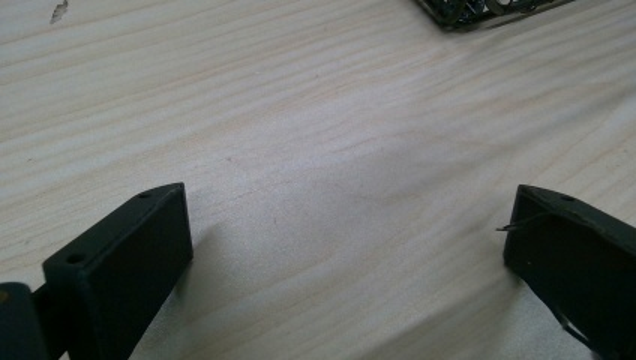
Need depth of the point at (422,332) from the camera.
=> 8.9 cm.
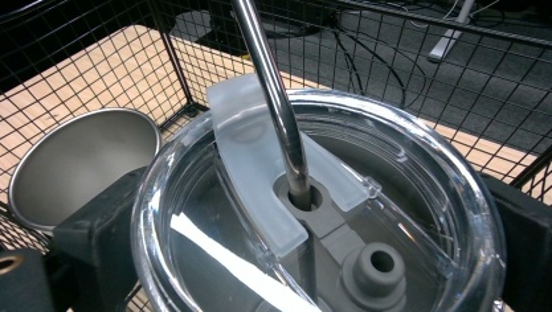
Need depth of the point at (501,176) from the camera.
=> 27.5 cm.
